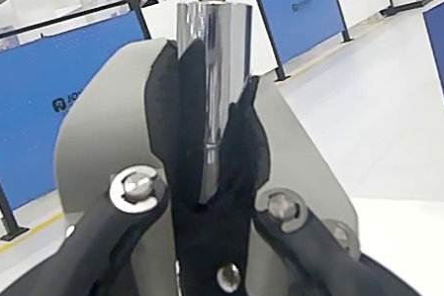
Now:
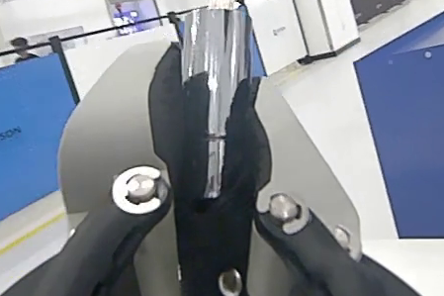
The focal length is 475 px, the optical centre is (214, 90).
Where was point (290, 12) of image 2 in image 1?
out of view
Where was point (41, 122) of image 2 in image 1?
hidden
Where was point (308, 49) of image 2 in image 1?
out of view
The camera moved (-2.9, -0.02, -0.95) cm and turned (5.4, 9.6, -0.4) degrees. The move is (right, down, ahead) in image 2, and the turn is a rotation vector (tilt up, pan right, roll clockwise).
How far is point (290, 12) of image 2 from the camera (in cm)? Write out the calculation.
Same point in image 1: out of view, so can't triangulate
Estimated depth ≈ 668.0 cm
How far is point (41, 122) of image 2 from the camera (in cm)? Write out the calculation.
Same point in image 1: hidden, so can't triangulate
Estimated depth ≈ 354.2 cm
